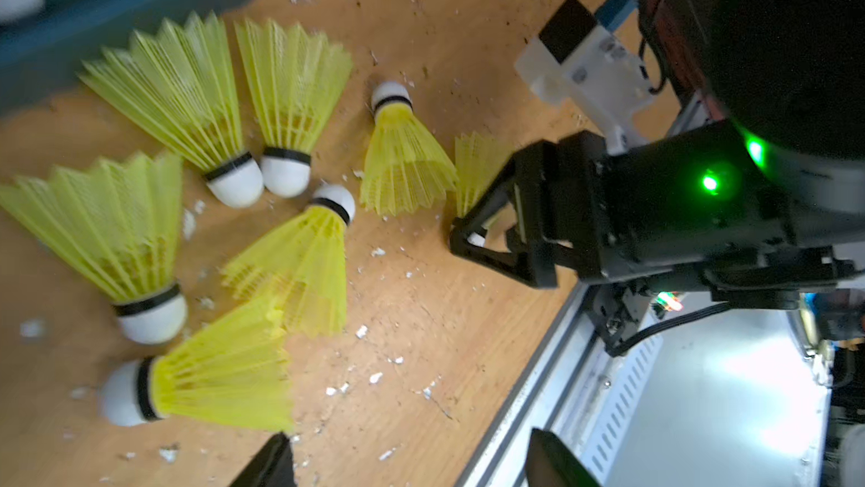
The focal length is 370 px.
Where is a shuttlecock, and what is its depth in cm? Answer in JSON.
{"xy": [298, 69], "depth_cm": 19.0}
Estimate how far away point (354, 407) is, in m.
0.233
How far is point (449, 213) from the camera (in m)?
0.290
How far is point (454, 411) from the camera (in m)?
0.274
